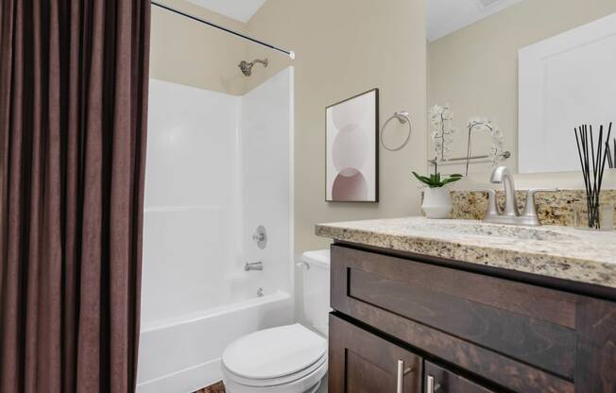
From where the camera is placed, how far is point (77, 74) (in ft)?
3.32

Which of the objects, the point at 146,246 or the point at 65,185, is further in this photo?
the point at 146,246

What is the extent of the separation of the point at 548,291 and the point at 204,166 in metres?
2.35

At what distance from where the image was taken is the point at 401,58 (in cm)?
135

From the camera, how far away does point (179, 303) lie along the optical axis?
2.27 m

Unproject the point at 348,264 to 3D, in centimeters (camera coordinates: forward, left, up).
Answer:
(78, -10, -17)

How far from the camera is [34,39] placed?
0.97m

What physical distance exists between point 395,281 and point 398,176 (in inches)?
31.1

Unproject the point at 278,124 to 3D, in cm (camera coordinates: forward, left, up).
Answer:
(216, 20, 50)

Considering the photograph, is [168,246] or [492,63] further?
[168,246]

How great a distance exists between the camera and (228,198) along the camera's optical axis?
2561 millimetres

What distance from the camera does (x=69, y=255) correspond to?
3.30 ft

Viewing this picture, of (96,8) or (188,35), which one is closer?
(96,8)

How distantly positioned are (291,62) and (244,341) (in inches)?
65.2

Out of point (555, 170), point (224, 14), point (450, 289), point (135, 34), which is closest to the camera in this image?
point (450, 289)

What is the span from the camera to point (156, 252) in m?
2.20

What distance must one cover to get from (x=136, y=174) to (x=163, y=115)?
51.5 inches

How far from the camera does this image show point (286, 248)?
6.71 ft

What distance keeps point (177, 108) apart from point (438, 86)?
6.11 feet

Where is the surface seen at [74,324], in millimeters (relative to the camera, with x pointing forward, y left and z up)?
(1029, 766, -419)

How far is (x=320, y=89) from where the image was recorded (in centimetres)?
181

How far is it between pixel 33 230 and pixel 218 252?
1554 mm

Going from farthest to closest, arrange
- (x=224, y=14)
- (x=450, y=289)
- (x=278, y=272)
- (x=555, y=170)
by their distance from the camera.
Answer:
(x=224, y=14) > (x=278, y=272) > (x=555, y=170) > (x=450, y=289)
